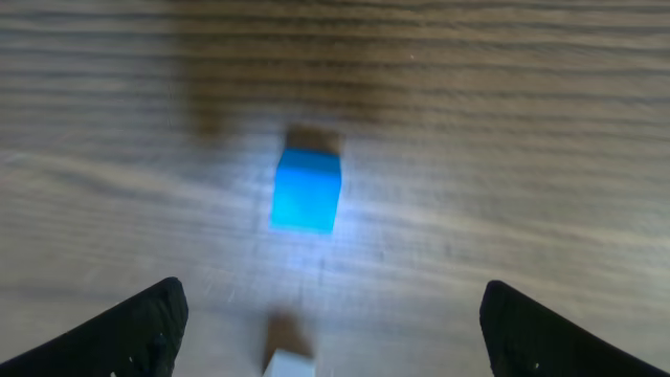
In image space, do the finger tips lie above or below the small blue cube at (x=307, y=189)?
below
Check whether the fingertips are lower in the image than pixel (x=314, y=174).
yes
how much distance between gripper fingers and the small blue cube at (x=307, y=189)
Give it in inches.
2 inches
